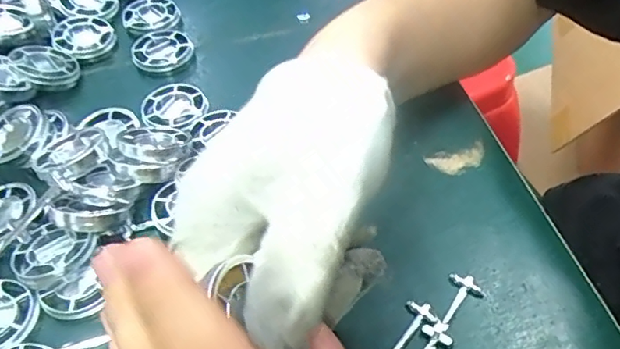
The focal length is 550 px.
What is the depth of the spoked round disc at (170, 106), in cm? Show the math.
Edges: (140, 107), (209, 107)
Actual size ≈ 4.2 cm
Size in the image = 209 − 140 = 69 px
Depth = focal length × actual size / size in the image = 550 × 4.2 / 69 = 33.5 cm
